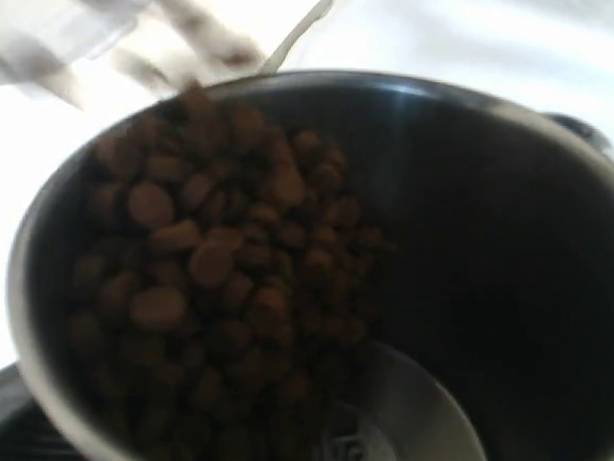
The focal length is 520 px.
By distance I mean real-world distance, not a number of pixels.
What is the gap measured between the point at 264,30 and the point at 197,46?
0.284ft

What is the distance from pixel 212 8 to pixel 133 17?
2.96 inches

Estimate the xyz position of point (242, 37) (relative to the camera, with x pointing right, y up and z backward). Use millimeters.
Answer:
(-56, 168, -451)

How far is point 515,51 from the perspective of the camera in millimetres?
496

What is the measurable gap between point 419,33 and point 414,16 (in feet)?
0.072

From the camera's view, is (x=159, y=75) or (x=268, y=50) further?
(x=268, y=50)

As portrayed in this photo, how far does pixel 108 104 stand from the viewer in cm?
36.4

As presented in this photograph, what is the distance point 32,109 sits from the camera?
0.313 meters

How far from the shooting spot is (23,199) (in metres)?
0.352

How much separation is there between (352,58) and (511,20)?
0.161 metres

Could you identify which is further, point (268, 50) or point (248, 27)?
point (268, 50)

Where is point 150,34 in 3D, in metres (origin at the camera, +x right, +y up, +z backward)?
(-0.108, 0.135, -0.360)

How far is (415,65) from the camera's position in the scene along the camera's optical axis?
502 mm

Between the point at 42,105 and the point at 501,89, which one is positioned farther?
the point at 501,89

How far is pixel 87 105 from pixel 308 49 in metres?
0.241

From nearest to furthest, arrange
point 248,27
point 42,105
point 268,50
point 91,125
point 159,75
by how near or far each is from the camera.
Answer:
point 42,105, point 91,125, point 159,75, point 248,27, point 268,50

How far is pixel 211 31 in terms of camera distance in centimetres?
41.0

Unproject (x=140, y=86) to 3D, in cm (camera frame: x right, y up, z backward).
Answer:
(-12.1, 10.4, -38.0)

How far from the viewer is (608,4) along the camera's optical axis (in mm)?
496

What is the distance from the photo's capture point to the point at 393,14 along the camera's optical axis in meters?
0.526

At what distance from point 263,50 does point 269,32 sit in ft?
0.059

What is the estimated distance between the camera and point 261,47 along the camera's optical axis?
0.483 m

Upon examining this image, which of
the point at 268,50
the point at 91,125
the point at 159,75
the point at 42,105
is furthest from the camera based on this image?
the point at 268,50
